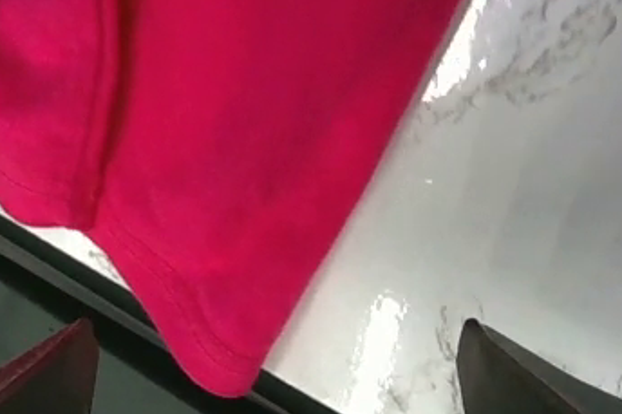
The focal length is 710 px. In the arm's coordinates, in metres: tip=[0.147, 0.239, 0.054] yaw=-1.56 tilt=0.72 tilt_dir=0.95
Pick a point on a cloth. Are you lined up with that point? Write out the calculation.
Cloth: at (172, 15)
Going straight down, the gripper lands at: (376, 258)
Gap right in the image ≈ -0.056 m
Gap up in the image ≈ 0.058 m
Image right, in the arm's axes = (cos(yaw), sin(yaw)) = (cos(-1.56), sin(-1.56)) = (0.011, -1.000)
Image up, in the arm's axes = (-sin(yaw), cos(yaw)) = (1.000, 0.011)
Move = gap right * image right + gap up * image up = -0.056 * (0.011, -1.000) + 0.058 * (1.000, 0.011) = (0.057, 0.057) m
Goal = tip + move = (0.147, 0.239) + (0.057, 0.057) = (0.204, 0.296) m
Length of the move = sqrt(0.057^2 + 0.057^2) = 0.081 m
Lined up (within 0.02 m)? 0.081 >= 0.02, so no
